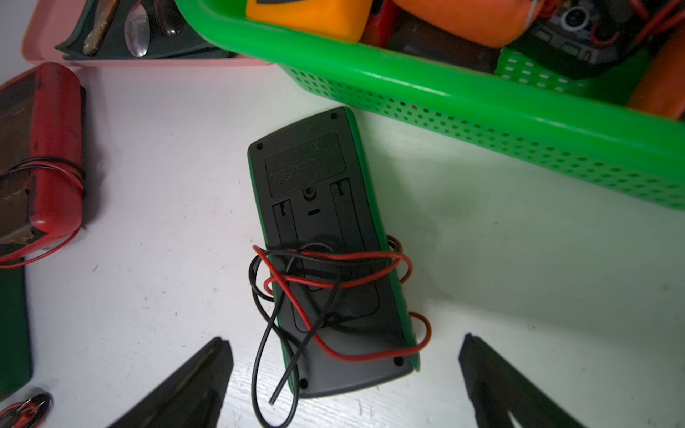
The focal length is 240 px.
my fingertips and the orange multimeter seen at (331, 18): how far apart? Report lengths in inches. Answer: 5.7 in
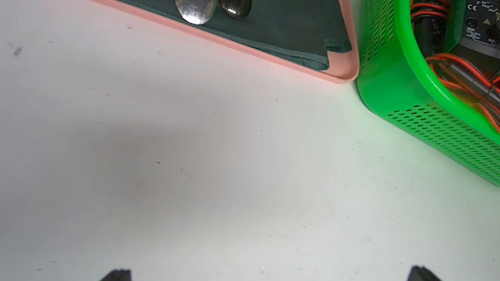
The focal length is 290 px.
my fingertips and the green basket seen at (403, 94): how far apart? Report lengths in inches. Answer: 9.6 in
